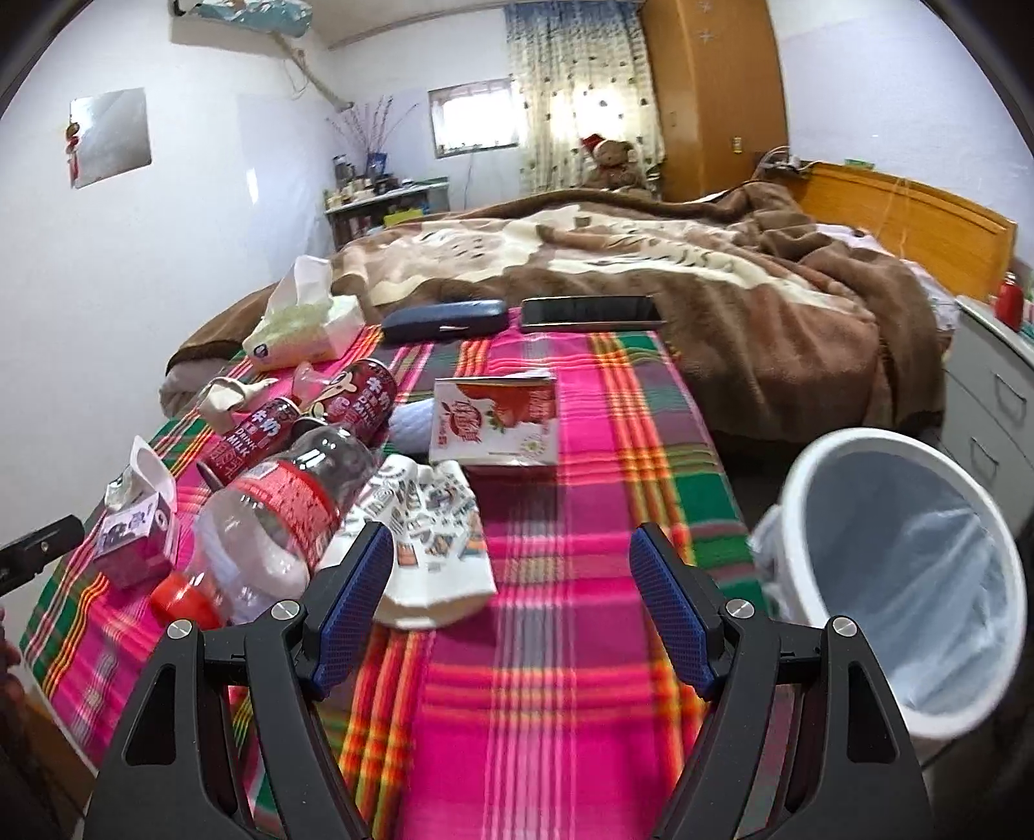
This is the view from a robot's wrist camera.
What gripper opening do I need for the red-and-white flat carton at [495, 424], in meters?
0.068 meters.
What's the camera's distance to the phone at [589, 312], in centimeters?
41.1 centimeters.
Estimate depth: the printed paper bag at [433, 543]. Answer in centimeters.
18.5 centimeters.
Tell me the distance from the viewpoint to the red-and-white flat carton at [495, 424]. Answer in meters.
0.217 meters.
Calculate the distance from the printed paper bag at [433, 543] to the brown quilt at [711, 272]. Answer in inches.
27.2 inches.
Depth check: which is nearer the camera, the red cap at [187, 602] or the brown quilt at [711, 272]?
The red cap.
